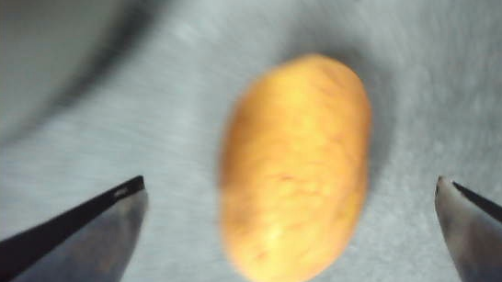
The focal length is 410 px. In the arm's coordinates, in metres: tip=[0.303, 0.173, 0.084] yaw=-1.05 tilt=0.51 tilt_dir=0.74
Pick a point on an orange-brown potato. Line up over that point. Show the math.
Orange-brown potato: at (295, 159)
Going straight down, the gripper lands at: (296, 185)
Offset right in the picture ≈ -0.001 m
Offset up in the picture ≈ 0.009 m
Picture right, in the arm's axes = (cos(yaw), sin(yaw)) = (cos(-1.05), sin(-1.05)) = (0.498, -0.867)
Picture up, in the arm's axes = (-sin(yaw), cos(yaw)) = (0.867, 0.498)
Move = offset right × picture right + offset up × picture up = -0.001 × (0.498, -0.867) + 0.009 × (0.867, 0.498) = (0.007, 0.005) m
Goal = tip + move = (0.303, 0.173) + (0.007, 0.005) = (0.310, 0.178) m
Distance to move = √(0.007² + 0.005²) = 0.009 m
Lined up already (within 0.02 m)? 0.009 < 0.02, so yes
